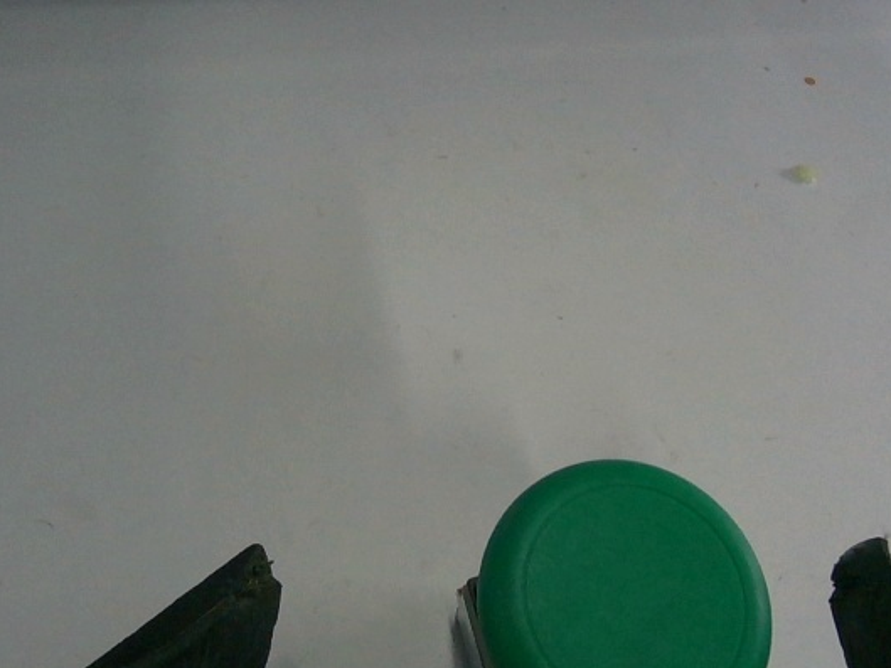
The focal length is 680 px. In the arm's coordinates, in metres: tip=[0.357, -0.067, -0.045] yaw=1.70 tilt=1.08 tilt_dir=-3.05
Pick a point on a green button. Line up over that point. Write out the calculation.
Green button: at (625, 611)
Spot straight below the gripper: (552, 568)
Error right in the picture ≈ 0.006 m
Error up in the picture ≈ -0.011 m
Picture right, in the arm's axes = (cos(yaw), sin(yaw)) = (cos(1.70), sin(1.70)) = (-0.129, 0.992)
Picture up, in the arm's axes = (-sin(yaw), cos(yaw)) = (-0.992, -0.129)
Move = error right * picture right + error up * picture up = 0.006 * (-0.129, 0.992) + (-0.011) * (-0.992, -0.129) = (0.010, 0.007) m
Goal = tip + move = (0.357, -0.067) + (0.010, 0.007) = (0.367, -0.060) m
Distance to move = sqrt(0.010^2 + 0.007^2) = 0.012 m
Already lined up (within 0.02 m)? 0.012 < 0.02, so yes
